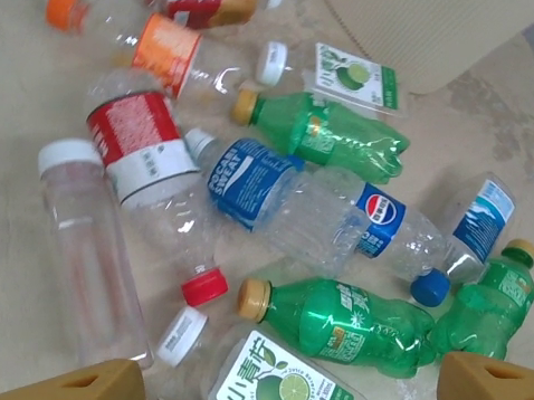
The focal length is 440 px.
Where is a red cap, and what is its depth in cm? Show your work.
Pixel: (210, 284)
Edges: (184, 298), (225, 277)
Apparent size = sqrt((225 - 184)^2 + (298 - 277)^2) = 46 px
True size: about 3.2 cm
Depth = focal length * true size / apparent size = 440 * 3.2 / 46 = 30.6 cm
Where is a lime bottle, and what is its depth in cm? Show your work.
Pixel: (334, 321)
Edges: (328, 359), (347, 285)
Apparent size = sqrt((347 - 328)^2 + (359 - 285)^2) = 76 px
True size: about 5.7 cm
Depth = focal length * true size / apparent size = 440 * 5.7 / 76 = 33.0 cm
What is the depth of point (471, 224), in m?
0.406
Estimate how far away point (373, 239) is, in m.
0.368
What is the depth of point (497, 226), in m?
0.418
